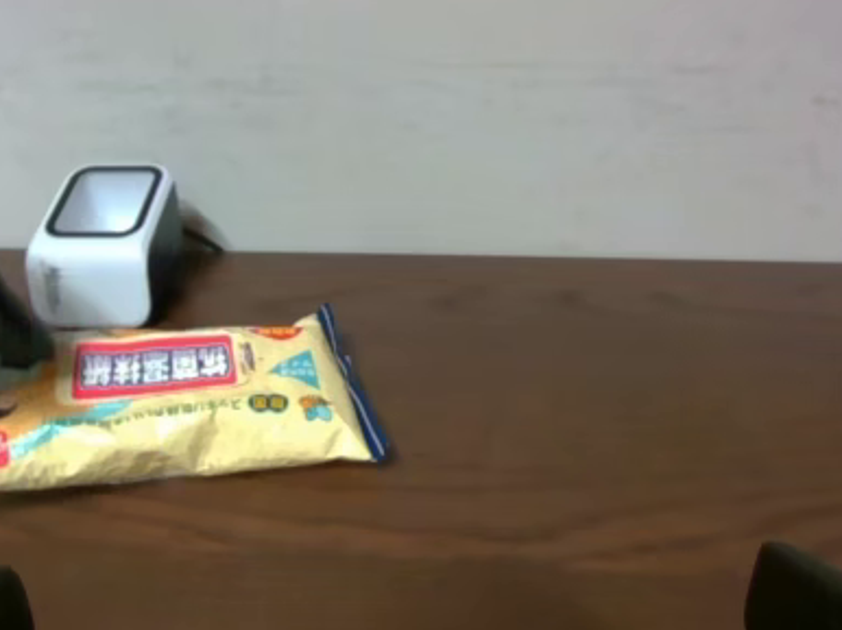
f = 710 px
Distance from the end of the fingers to the yellow packet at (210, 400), please. Report lengths in mm. Number only.
285

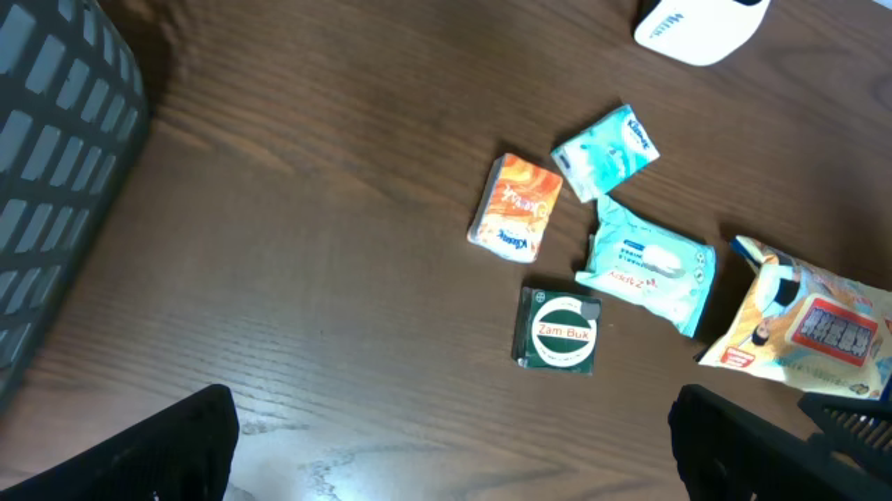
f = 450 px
Distance from the end of the fingers to the teal wipes pouch at (651, 266), please. Report lengths in mm. Number only.
322

